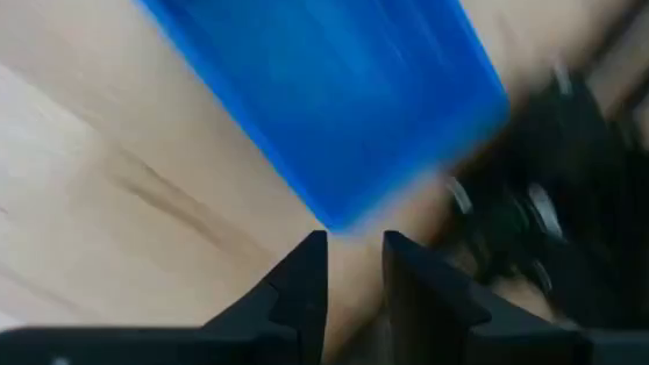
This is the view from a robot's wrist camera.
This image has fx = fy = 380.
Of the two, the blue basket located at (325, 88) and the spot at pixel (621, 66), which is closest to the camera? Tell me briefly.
Looks like the blue basket located at (325, 88).
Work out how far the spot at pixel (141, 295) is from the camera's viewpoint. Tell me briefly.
I'd say 23.4 cm.
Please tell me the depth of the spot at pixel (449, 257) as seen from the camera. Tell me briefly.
I'd say 26.7 cm.
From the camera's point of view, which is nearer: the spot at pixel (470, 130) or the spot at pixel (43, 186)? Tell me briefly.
The closer one is the spot at pixel (43, 186).
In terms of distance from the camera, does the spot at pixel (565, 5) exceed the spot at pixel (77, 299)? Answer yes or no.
yes
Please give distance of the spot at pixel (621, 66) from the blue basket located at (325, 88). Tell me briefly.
It's about 22.7 cm.
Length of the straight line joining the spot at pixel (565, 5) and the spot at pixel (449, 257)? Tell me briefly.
Roughly 19.8 cm in a straight line.
